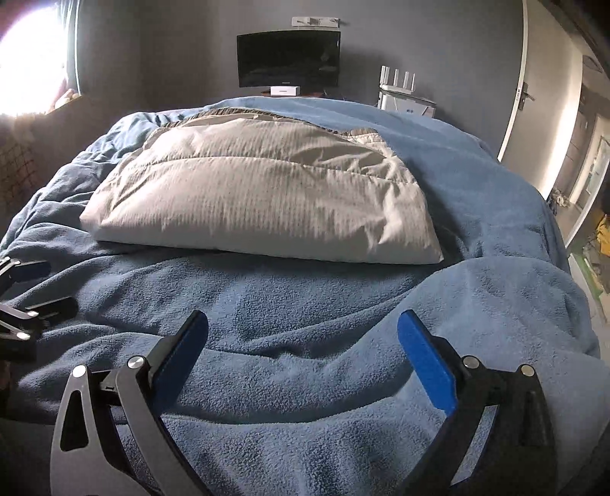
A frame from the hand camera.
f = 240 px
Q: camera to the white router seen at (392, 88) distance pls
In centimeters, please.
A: It's about 119.3 cm away.
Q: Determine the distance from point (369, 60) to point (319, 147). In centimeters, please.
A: Best guess: 151.5 cm.
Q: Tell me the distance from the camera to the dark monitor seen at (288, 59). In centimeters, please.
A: The camera is 117.2 cm from the dark monitor seen at (288, 59).
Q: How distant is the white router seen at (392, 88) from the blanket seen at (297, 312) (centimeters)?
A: Approximately 158.3 cm.
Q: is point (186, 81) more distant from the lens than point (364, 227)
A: Yep
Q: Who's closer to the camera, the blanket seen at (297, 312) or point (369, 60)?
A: The blanket seen at (297, 312) is closer to the camera.
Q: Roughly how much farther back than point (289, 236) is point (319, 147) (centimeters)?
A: My estimate is 5.0 cm.
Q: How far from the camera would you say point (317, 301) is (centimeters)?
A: Maybe 23.2 cm.
